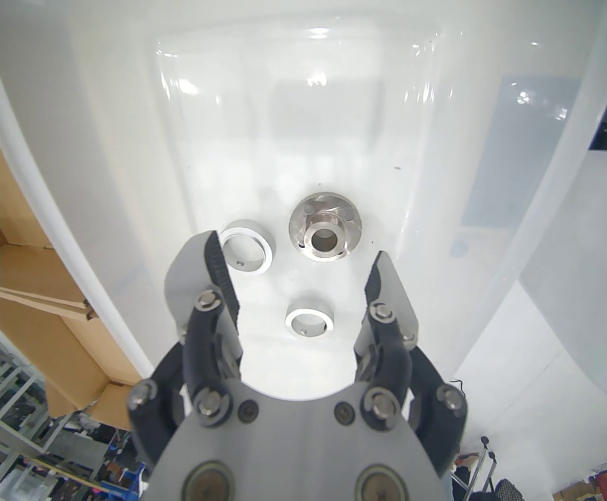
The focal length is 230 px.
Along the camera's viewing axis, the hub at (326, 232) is 6.3 inches out.
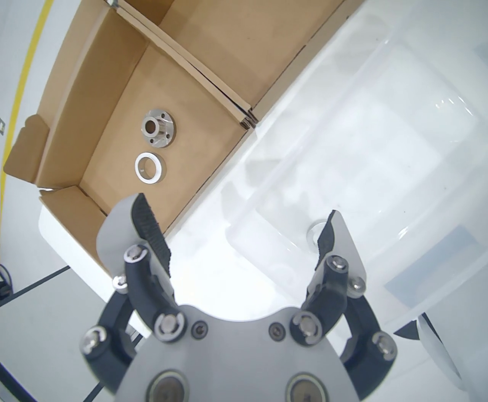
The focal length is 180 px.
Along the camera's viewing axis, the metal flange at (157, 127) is 10.0 inches out.
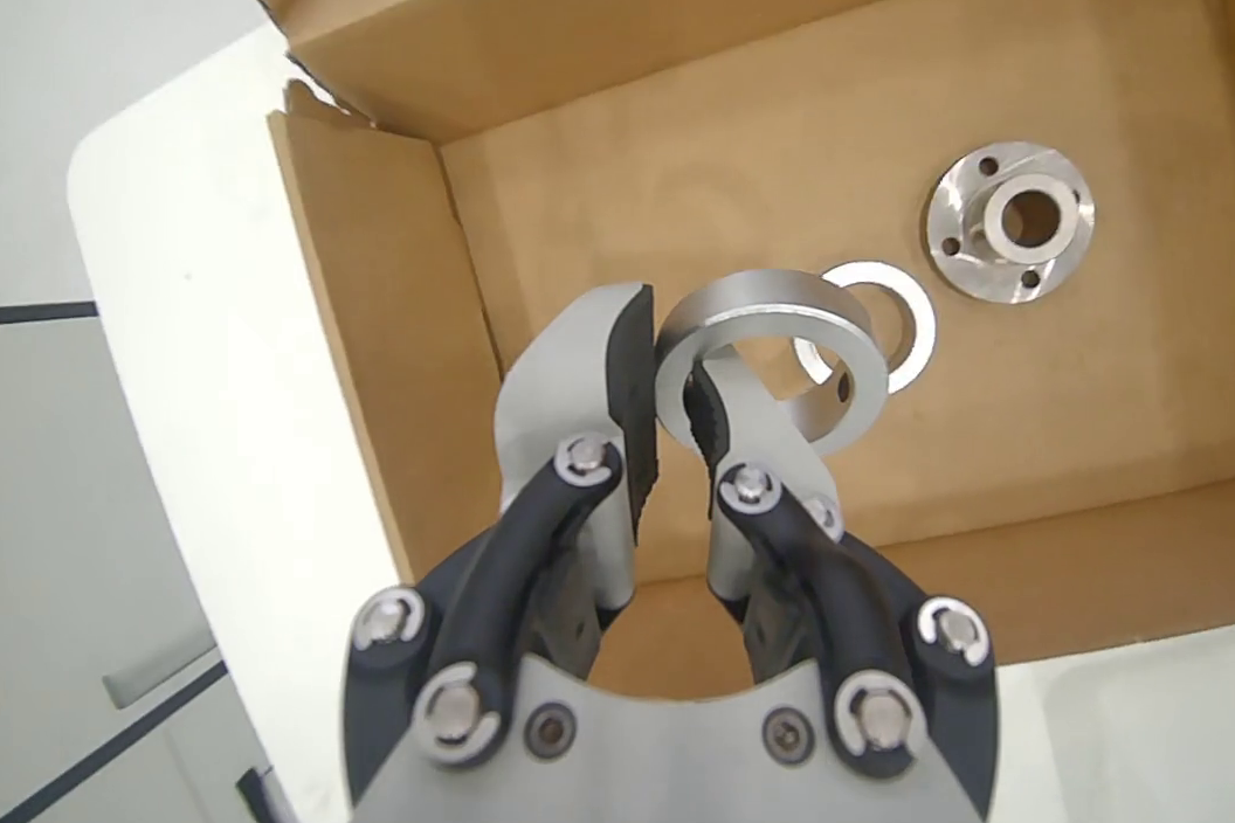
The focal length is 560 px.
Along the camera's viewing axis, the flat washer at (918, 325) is 7.6 inches out.
